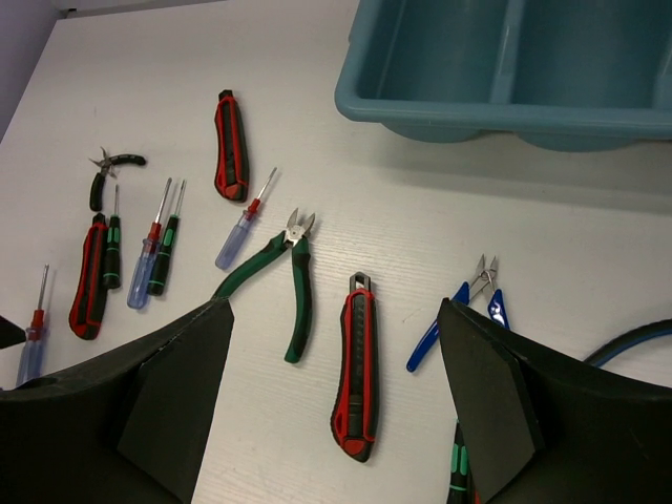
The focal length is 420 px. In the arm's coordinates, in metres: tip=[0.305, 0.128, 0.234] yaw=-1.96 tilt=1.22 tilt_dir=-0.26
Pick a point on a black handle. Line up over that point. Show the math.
Black handle: at (112, 252)
Spot straight below the gripper: (419, 359)
Gap right in the picture ≈ -0.360 m
Gap up in the picture ≈ 0.134 m
Picture right, in the arm's axes = (cos(yaw), sin(yaw)) = (cos(-1.96), sin(-1.96)) = (-0.379, -0.925)
Picture up, in the arm's axes = (-sin(yaw), cos(yaw)) = (0.925, -0.379)
Move = gap right × picture right + gap up × picture up = -0.360 × (-0.379, -0.925) + 0.134 × (0.925, -0.379) = (0.260, 0.282) m
Goal = tip + move = (0.305, 0.128) + (0.260, 0.282) = (0.565, 0.410) m
Distance to move = √(0.260² + 0.282²) = 0.384 m
Already lined up (within 0.02 m)? 0.384 ≥ 0.02, so no
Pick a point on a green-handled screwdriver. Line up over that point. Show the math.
Green-handled screwdriver: at (162, 265)
Spot straight below the gripper: (419, 359)
Gap right in the picture ≈ -0.282 m
Gap up in the picture ≈ 0.110 m
Picture right, in the arm's axes = (cos(yaw), sin(yaw)) = (cos(-1.96), sin(-1.96)) = (-0.379, -0.925)
Picture up, in the arm's axes = (-sin(yaw), cos(yaw)) = (0.925, -0.379)
Move = gap right × picture right + gap up × picture up = -0.282 × (-0.379, -0.925) + 0.110 × (0.925, -0.379) = (0.209, 0.219) m
Goal = tip + move = (0.305, 0.128) + (0.209, 0.219) = (0.514, 0.347) m
Distance to move = √(0.209² + 0.219²) = 0.303 m
Already lined up (within 0.02 m)? 0.303 ≥ 0.02, so no
